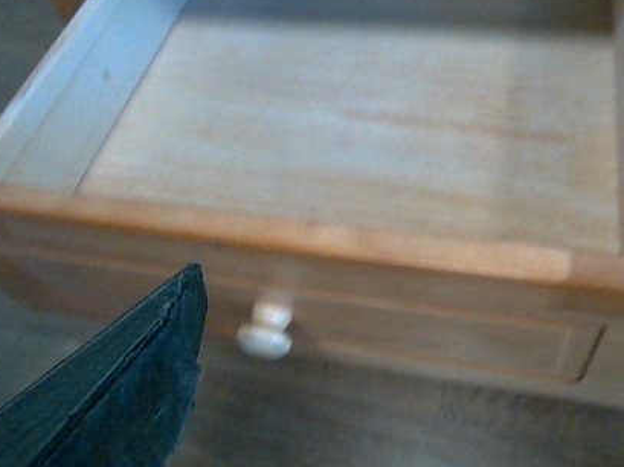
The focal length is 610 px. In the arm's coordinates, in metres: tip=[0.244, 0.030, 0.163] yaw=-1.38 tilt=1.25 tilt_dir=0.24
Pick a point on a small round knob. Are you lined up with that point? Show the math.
Small round knob: at (266, 334)
Spot straight below the gripper: below the image
Gap right in the image ≈ -0.087 m
Gap up in the image ≈ 0.066 m
Image right, in the arm's axes = (cos(yaw), sin(yaw)) = (cos(-1.38), sin(-1.38)) = (0.190, -0.982)
Image up, in the arm's axes = (-sin(yaw), cos(yaw)) = (0.982, 0.190)
Move = gap right × image right + gap up × image up = -0.087 × (0.190, -0.982) + 0.066 × (0.982, 0.190) = (0.048, 0.098) m
New position = tip + move = (0.244, 0.030) + (0.048, 0.098) = (0.292, 0.128) m
Length of the move = √(0.048² + 0.098²) = 0.109 m
Lined up (within 0.02 m)? 0.109 ≥ 0.02, so no
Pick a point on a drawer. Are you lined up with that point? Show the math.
Drawer: at (362, 254)
Spot straight below the gripper: below the image
Gap right in the image ≈ -0.034 m
Gap up in the image ≈ 0.068 m
Image right, in the arm's axes = (cos(yaw), sin(yaw)) = (cos(-1.38), sin(-1.38)) = (0.190, -0.982)
Image up, in the arm's axes = (-sin(yaw), cos(yaw)) = (0.982, 0.190)
Move = gap right × image right + gap up × image up = -0.034 × (0.190, -0.982) + 0.068 × (0.982, 0.190) = (0.060, 0.046) m
New position = tip + move = (0.244, 0.030) + (0.060, 0.046) = (0.304, 0.076) m
Length of the move = √(0.060² + 0.046²) = 0.076 m
Lined up (within 0.02 m)? 0.076 ≥ 0.02, so no
